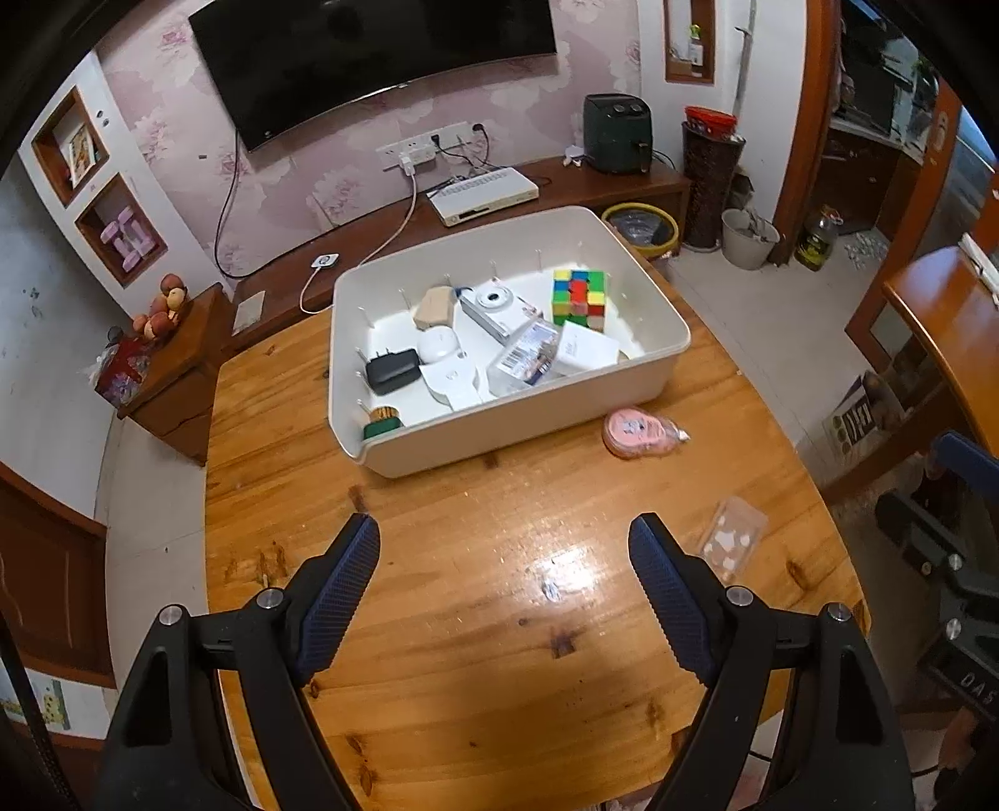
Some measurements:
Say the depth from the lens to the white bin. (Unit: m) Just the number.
0.336
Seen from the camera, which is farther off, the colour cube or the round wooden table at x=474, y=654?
colour cube
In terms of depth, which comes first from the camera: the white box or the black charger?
white box
